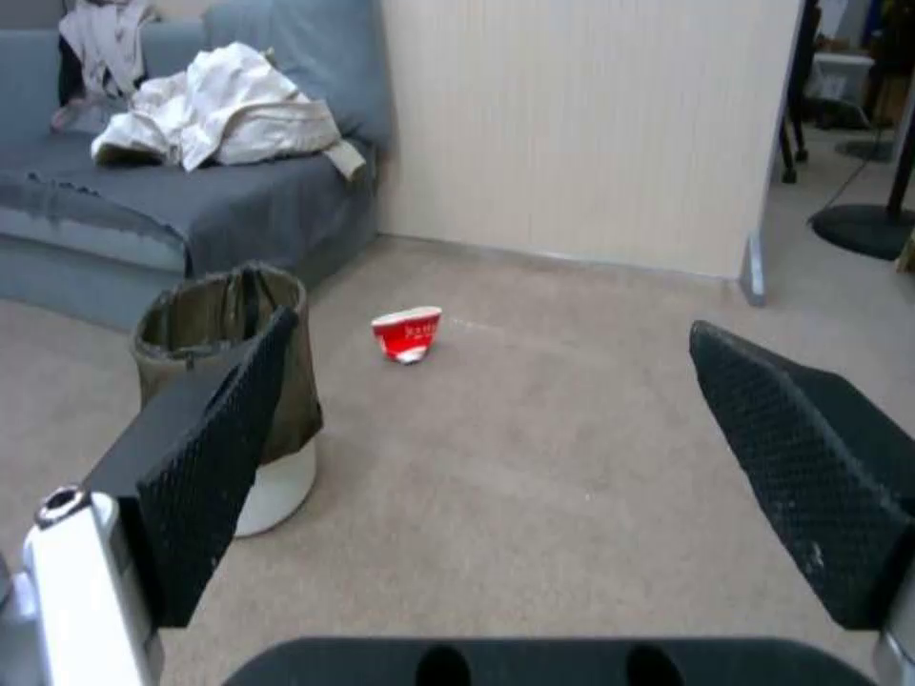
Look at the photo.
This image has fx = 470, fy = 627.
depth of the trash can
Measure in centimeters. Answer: 76.0 cm.
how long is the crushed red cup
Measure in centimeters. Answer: 13.0 cm.
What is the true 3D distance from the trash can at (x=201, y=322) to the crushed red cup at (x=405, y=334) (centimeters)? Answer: 41.6 cm.
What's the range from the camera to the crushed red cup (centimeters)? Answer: 104.7 cm.
